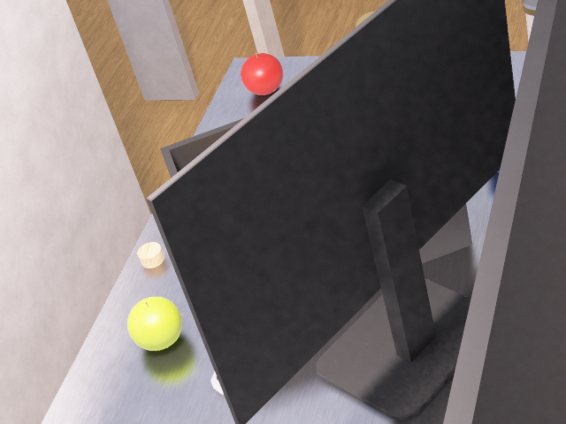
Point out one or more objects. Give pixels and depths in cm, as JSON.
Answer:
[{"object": "cylinder", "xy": [150, 254], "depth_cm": 177.7}]

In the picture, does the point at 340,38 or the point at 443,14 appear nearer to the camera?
the point at 443,14

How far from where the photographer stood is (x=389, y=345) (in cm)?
154.0

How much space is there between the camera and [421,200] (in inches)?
56.93

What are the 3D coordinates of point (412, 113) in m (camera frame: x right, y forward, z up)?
(0.156, 1.369, 0.119)

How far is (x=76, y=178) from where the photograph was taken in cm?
228.4

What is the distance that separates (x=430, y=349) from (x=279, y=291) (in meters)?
0.318

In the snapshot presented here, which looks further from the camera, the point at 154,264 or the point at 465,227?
the point at 154,264

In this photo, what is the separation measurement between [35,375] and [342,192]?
1.058 metres

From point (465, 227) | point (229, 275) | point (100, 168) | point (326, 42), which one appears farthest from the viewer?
point (326, 42)

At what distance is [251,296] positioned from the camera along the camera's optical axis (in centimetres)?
125.7

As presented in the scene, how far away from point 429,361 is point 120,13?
2375 millimetres

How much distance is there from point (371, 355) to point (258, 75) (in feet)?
2.230

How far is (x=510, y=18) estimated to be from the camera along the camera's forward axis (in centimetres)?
372.7

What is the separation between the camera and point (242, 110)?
205.4cm

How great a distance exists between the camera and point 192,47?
4.039 metres

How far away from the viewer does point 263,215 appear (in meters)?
1.226

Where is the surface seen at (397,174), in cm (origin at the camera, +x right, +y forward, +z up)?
(14.0, 138.8, 4.6)
